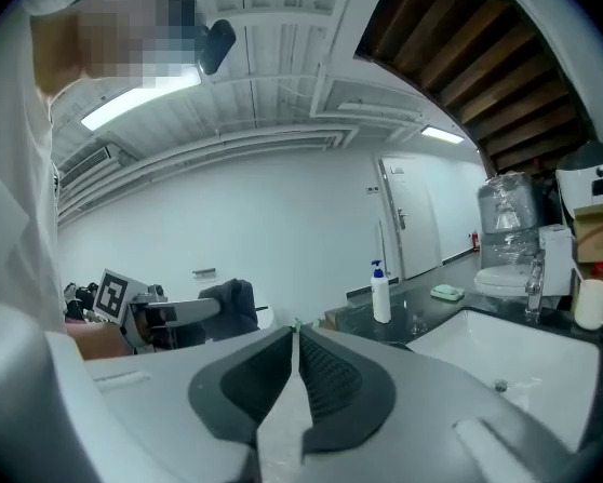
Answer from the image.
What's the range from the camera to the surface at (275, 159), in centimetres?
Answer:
Around 219 centimetres.
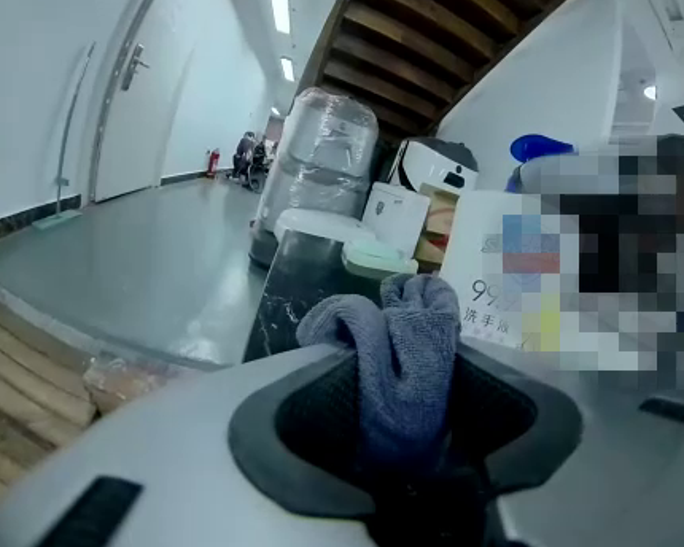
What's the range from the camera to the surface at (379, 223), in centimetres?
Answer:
Around 115 centimetres.
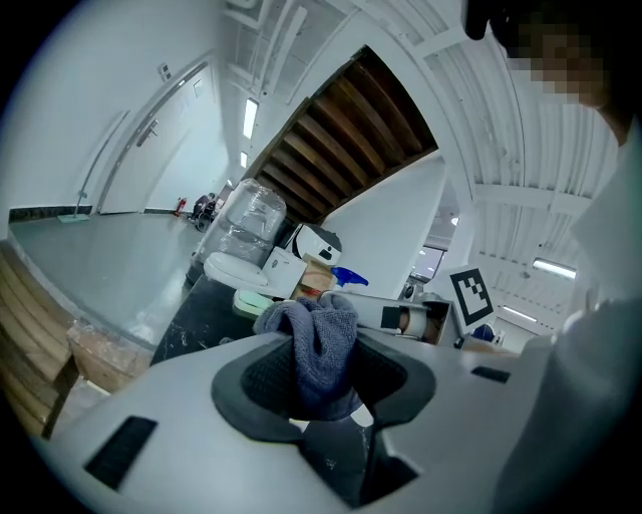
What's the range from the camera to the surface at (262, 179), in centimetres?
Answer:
Around 204 centimetres.
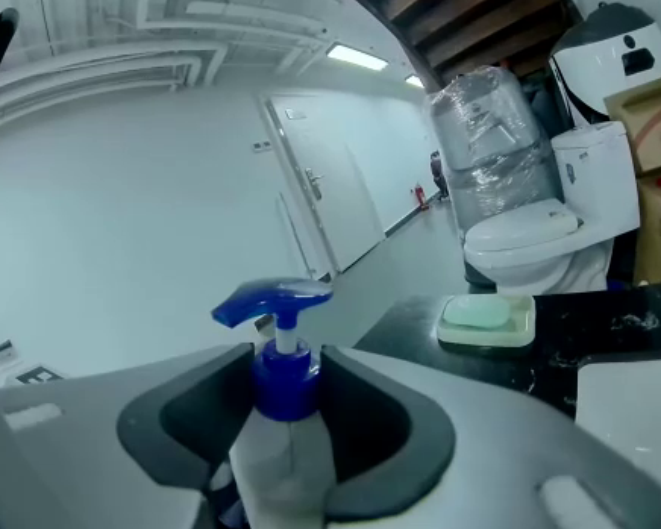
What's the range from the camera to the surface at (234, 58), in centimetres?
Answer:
Around 157 centimetres.
